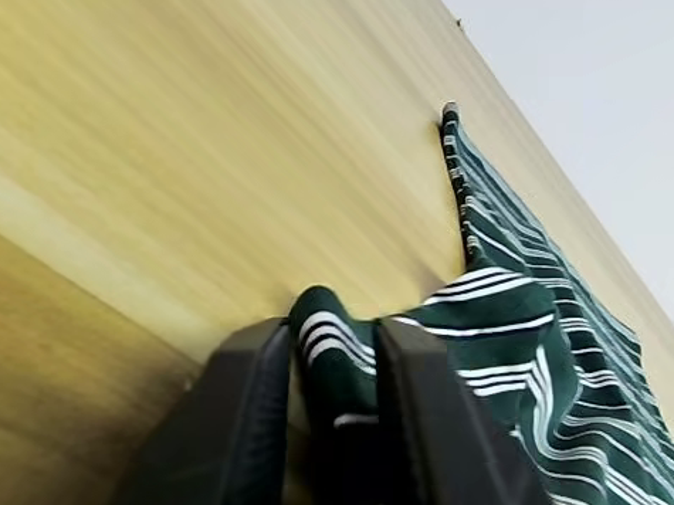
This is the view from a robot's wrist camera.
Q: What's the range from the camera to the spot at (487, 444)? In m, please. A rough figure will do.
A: 0.06
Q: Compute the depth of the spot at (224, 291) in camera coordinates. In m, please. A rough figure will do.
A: 0.10
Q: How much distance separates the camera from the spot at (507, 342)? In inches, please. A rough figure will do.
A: 6
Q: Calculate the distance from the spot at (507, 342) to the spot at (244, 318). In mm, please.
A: 93
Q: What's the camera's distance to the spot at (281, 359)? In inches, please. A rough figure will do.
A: 3
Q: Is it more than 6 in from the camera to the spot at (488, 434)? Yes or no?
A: No.
